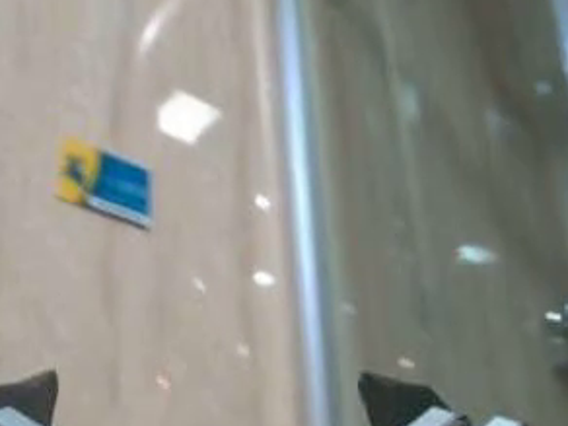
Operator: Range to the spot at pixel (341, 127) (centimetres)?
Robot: Maybe 95.2 centimetres.
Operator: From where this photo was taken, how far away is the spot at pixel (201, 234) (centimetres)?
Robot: The depth is 80.6 centimetres.
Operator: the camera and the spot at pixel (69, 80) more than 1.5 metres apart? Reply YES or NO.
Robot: NO.
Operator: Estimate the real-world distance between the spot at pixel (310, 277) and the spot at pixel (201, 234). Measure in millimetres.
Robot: Straight line: 166 millimetres.
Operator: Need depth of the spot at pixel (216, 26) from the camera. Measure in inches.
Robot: Roughly 37.7 inches.
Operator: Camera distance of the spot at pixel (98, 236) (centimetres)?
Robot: I'd estimate 69.4 centimetres.
